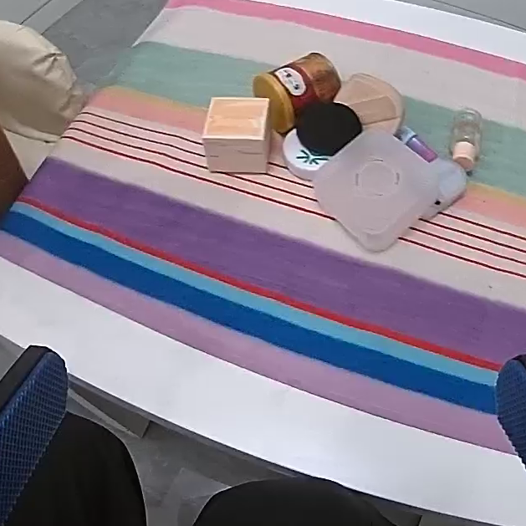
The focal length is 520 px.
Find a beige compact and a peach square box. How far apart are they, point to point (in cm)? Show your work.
Beige compact: at (370, 98), depth ≈ 43.4 cm
Peach square box: at (239, 133), depth ≈ 41.6 cm
Gap across the image ≈ 11.6 cm
Depth gap = 43.4 - 41.6 = 1.8 cm
Straight-line distance = sqrt(gap across the image^2 + depth gap^2) = sqrt(11.6^2 + 1.8^2) = 11.7 cm
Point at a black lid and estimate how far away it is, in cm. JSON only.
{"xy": [324, 140], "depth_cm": 43.4}
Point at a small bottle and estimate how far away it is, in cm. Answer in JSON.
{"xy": [465, 137], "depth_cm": 43.7}
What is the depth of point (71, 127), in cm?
49.5
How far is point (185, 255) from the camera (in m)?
0.401
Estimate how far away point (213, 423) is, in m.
0.323
